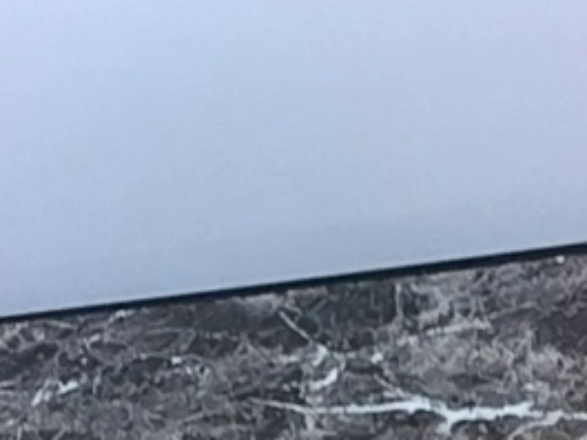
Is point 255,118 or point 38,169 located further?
point 38,169

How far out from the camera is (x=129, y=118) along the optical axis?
57.8cm

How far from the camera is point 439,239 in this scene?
2.004ft

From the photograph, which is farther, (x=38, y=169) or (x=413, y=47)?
(x=38, y=169)

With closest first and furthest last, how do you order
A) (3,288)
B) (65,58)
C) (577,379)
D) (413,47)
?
(577,379), (413,47), (65,58), (3,288)

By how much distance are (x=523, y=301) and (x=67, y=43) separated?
0.392 metres

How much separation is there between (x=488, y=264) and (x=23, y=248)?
16.26 inches

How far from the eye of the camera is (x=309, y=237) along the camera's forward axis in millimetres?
627

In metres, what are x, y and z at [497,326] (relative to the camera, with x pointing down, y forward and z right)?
(0.076, 0.530, 0.147)

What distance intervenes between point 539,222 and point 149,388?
336mm

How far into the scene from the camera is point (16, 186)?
0.632 m

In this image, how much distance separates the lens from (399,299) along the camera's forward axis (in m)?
0.580

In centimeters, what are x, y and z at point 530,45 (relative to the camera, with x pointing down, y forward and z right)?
(-12.4, 50.5, 16.5)

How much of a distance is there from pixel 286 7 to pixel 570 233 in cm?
29.0

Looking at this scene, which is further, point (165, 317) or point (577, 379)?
point (165, 317)

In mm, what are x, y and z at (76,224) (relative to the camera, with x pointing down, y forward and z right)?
(3, 647, -190)

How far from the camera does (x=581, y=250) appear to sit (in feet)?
1.866

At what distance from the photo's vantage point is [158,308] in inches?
25.44

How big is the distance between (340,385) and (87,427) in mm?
197

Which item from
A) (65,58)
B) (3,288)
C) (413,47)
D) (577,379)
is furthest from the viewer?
(3,288)

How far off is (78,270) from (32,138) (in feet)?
0.460

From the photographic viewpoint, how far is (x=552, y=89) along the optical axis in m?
0.523

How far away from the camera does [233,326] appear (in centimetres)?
60.4
